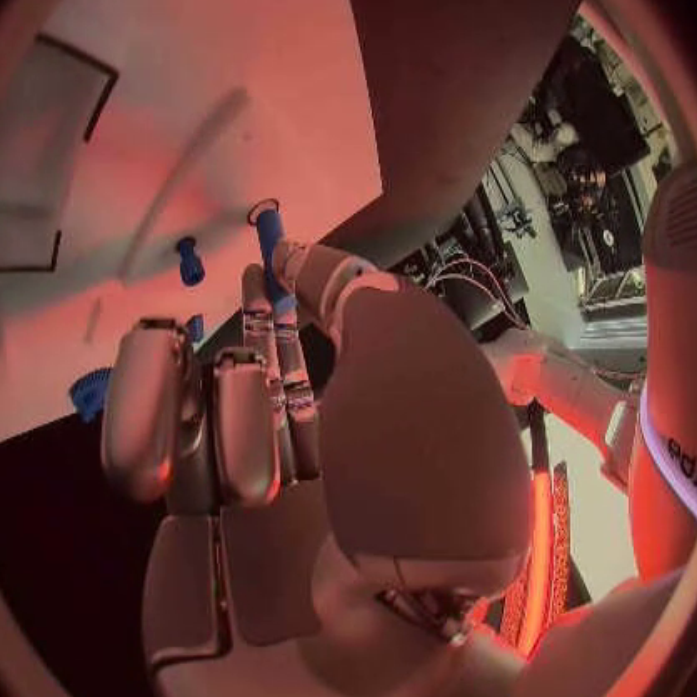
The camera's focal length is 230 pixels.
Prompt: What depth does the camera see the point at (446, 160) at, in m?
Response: 0.201 metres

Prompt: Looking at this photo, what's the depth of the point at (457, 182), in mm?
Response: 275 millimetres

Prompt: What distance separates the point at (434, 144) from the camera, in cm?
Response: 16.4 centimetres

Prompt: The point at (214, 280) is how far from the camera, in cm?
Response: 15.4 centimetres

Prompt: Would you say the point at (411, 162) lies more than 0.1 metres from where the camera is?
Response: yes

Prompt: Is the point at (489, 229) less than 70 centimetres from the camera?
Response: yes

